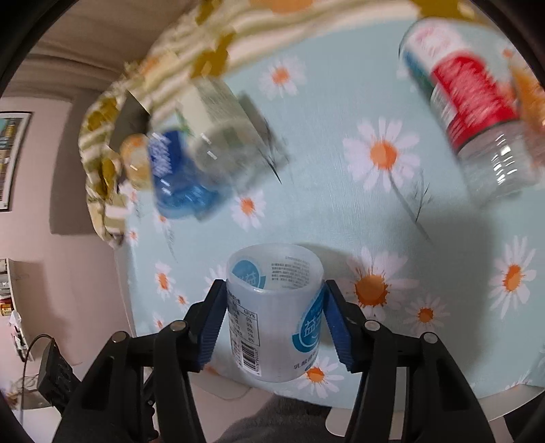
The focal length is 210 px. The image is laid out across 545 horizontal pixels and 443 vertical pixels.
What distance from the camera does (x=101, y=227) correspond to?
3.085 ft

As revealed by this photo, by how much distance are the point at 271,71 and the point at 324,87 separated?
0.07 m

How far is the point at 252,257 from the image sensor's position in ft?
0.44

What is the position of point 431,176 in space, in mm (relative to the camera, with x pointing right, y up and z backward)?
(116, 41, -116)

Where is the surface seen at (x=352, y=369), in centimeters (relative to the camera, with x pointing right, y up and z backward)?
(3.1, -5.2, -6.4)

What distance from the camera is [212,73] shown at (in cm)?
45.8

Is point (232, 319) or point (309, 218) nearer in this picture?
point (232, 319)

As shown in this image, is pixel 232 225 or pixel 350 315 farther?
pixel 232 225

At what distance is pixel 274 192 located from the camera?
0.18 metres

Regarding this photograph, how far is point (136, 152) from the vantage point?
0.23m

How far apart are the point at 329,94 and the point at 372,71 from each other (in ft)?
0.16

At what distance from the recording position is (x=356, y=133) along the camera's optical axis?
143mm

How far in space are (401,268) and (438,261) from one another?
0.101 ft

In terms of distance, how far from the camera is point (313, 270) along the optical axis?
0.12 metres

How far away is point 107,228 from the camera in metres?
0.94

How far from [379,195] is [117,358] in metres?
0.18

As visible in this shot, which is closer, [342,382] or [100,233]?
[342,382]

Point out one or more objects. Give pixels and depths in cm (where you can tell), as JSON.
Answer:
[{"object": "daisy-print table", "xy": [340, 211], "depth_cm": 15.5}, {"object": "red-labelled cup", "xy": [466, 102]}, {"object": "white cup", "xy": [273, 317], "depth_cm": 10.1}]
